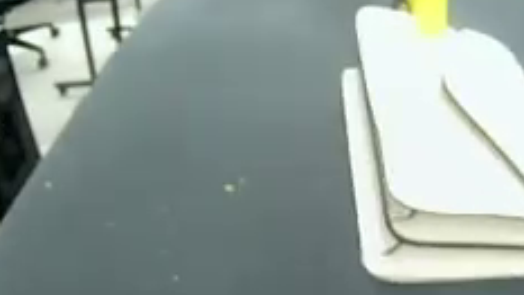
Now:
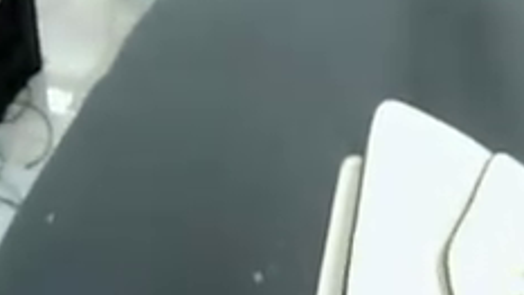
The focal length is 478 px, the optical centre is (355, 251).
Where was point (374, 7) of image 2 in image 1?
[313, 8]
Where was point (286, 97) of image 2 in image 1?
[244, 75]
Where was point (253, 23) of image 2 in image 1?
[208, 37]
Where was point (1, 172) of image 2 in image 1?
hidden
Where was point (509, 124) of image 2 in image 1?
hidden
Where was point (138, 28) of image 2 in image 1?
[112, 60]
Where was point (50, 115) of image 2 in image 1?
hidden
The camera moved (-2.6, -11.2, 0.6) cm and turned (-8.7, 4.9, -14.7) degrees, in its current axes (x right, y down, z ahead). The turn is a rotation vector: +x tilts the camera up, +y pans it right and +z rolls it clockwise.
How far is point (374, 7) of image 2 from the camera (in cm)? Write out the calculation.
Same point in image 1: (313, 8)
Lens distortion: too large to triangulate
Estimated depth ≈ 44.6 cm
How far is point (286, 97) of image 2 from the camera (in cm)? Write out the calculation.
Same point in image 1: (244, 75)
Lens distortion: too large to triangulate
Estimated depth ≈ 33.5 cm
